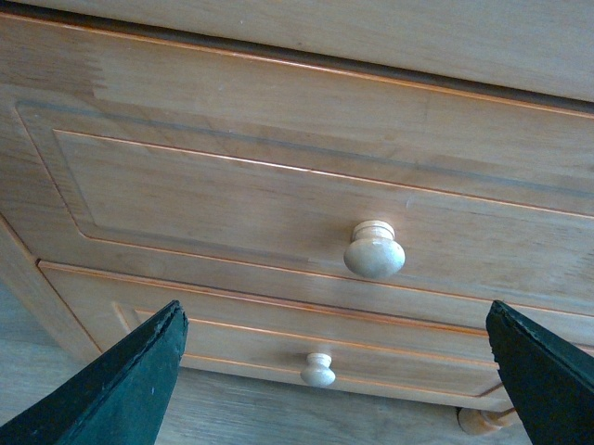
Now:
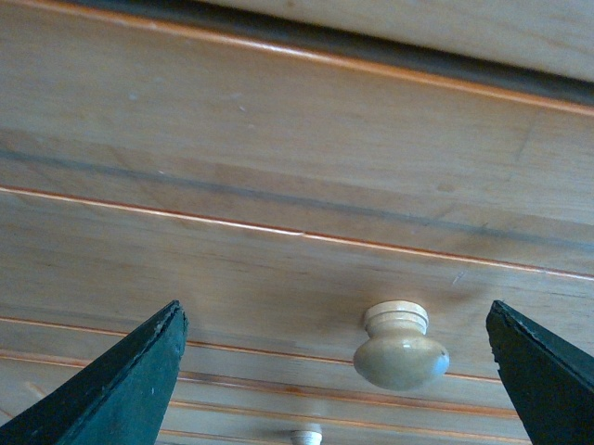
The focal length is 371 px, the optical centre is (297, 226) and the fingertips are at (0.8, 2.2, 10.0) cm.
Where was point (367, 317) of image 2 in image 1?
[354, 233]
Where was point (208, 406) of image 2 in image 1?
[244, 326]
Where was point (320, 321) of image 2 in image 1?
[324, 238]
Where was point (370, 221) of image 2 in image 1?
[350, 161]
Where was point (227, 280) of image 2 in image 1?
[264, 205]
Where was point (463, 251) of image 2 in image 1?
[409, 181]
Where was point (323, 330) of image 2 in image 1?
[326, 247]
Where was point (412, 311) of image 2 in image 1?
[382, 226]
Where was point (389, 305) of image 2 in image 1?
[367, 223]
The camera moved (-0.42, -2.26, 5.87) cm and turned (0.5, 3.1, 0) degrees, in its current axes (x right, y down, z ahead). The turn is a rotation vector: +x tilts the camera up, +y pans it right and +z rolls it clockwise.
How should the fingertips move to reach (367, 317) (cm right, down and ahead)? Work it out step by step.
In image 1: (354, 233)
Lens distortion: small
Corrected for the turn = (354, 233) rotated by (-0.5, -3.1, 0) degrees = (334, 236)
Parallax in y = 236 - 317 = -81 px
Pixels from centre = 236 - 226 = 10 px
Depth = (focal length * move down - pixels from centre * move ahead) / parallax = (371 * (-2.26) - 10 * 5.87) / (-81) = (-838.46 - 58.7) / (-81) = -897.16 / (-81) = 11.1 cm
Right of the camera = (x - centre x) * depth / focal length = (367 - 297) * 11.1 / 371 = 2.1 cm
Down from the camera = (y - centre y) * depth / focal length = (317 - 226) * 11.1 / 371 = 2.7 cm
From the fingertips = (right, down, depth) - fingertips = (2.1, 2.7, 11.1) - (0.8, 2.2, 10.0) = (1.3, 0.5, 1.1) cm
Is that point where the fingertips would close? maybe
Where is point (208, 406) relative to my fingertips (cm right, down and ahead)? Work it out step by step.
In image 1: (244, 326)
Lens distortion: small
Corrected for the turn = (244, 326) rotated by (-0.5, -3.1, 0) degrees = (223, 330)
Parallax in y = 330 - 406 = -76 px
Pixels from centre = 330 - 226 = 104 px
Depth = (focal length * move down - pixels from centre * move ahead) / parallax = (371 * (-2.26) - 104 * 5.87) / (-76) = (-838.46 - 610.48) / (-76) = -1448.94 / (-76) = 19.1 cm
Right of the camera = (x - centre x) * depth / focal length = (208 - 297) * 19.1 / 371 = -4.6 cm
Down from the camera = (y - centre y) * depth / focal length = (406 - 226) * 19.1 / 371 = 9.3 cm
From the fingertips = (right, down, depth) - fingertips = (-4.6, 9.3, 19.1) - (0.8, 2.2, 10.0) = (-5.4, 7.1, 9.1) cm
Is that point where the fingertips would close? no
